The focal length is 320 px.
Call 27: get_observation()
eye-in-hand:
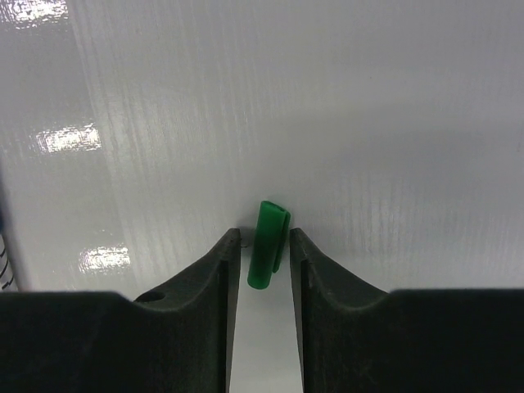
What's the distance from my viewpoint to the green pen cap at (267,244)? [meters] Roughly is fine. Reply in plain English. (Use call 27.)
The camera sees the green pen cap at (267,244) at a depth of 0.14 meters.
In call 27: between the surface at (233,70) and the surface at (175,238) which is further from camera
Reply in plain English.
Checking the surface at (233,70) against the surface at (175,238), the farther from the camera turns out to be the surface at (175,238).
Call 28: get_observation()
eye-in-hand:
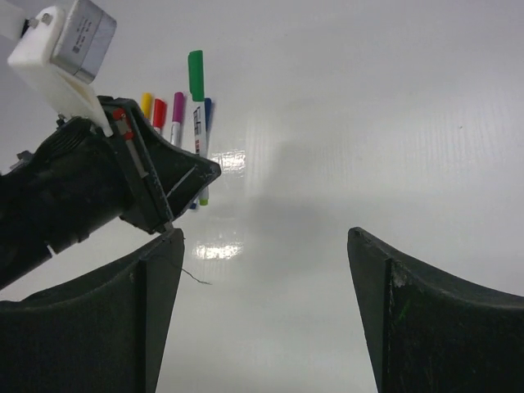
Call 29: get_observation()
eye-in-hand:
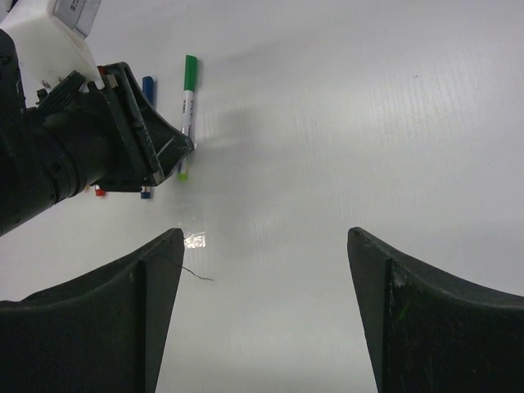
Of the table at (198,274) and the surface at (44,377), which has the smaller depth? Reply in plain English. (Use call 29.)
Between the surface at (44,377) and the table at (198,274), the nearer to the camera turns out to be the surface at (44,377).
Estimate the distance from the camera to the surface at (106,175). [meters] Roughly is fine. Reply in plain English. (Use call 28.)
From the lens, the surface at (106,175) is about 0.21 meters away.
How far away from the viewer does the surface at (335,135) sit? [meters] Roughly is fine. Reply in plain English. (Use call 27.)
Seen from the camera, the surface at (335,135) lies at a depth of 0.14 meters.
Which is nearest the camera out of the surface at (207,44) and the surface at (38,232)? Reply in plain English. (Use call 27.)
Measured from the camera, the closer of the surface at (207,44) and the surface at (38,232) is the surface at (207,44).
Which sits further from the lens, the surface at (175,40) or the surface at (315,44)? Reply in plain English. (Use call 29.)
Of the two, the surface at (315,44) and the surface at (175,40), the farther is the surface at (175,40).
